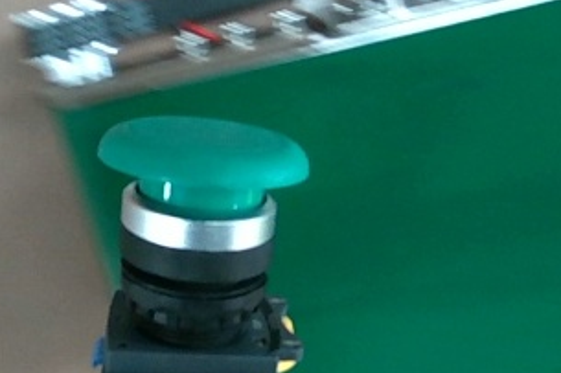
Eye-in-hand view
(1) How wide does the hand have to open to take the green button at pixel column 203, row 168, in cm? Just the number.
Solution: 3.8
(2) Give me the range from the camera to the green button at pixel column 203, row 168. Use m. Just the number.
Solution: 0.129
